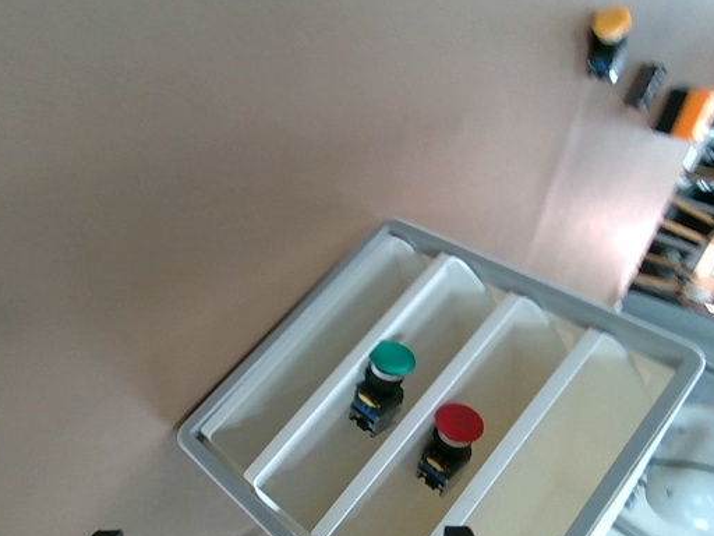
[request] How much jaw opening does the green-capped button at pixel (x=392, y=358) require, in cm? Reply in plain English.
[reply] The span of the green-capped button at pixel (x=392, y=358) from edge to edge is 3.4 cm.
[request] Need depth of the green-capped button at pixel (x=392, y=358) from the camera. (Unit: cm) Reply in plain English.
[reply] Relative to the camera, the green-capped button at pixel (x=392, y=358) sits at a depth of 43.8 cm.
